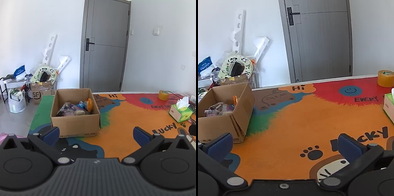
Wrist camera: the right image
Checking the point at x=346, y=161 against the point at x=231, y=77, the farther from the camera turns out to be the point at x=231, y=77.
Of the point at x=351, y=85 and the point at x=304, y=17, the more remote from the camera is the point at x=304, y=17.
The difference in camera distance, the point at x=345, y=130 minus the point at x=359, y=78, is -27.4 centimetres.
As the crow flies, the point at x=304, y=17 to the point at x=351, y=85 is 147.7 centimetres.
